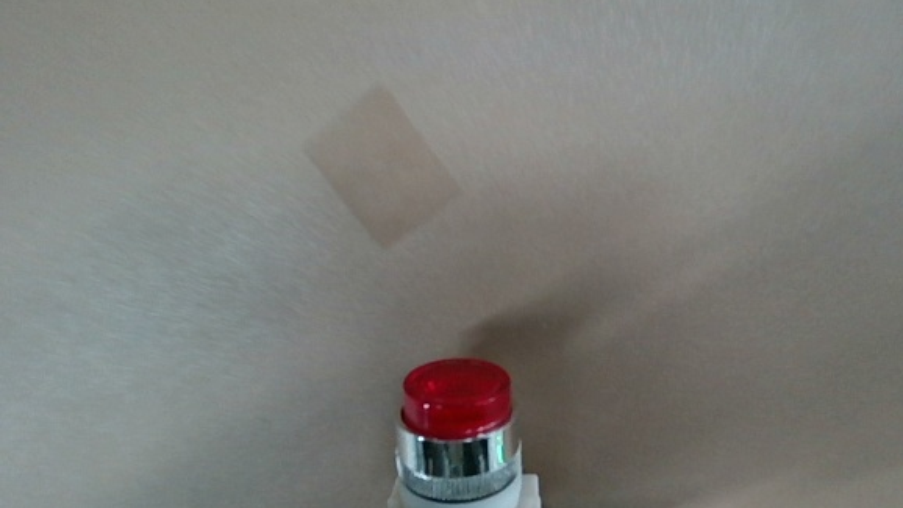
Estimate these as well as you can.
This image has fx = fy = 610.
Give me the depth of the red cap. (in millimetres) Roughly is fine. 125mm
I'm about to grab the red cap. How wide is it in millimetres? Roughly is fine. 22mm
